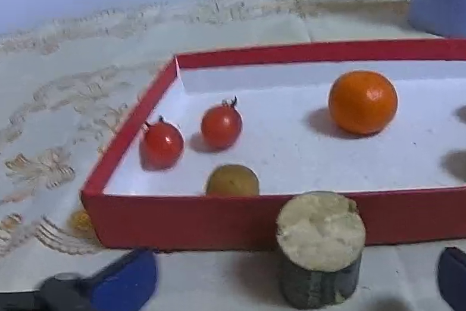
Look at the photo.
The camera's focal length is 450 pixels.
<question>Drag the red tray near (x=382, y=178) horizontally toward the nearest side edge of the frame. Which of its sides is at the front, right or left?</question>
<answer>right</answer>
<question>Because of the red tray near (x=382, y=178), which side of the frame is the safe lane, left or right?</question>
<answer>left</answer>
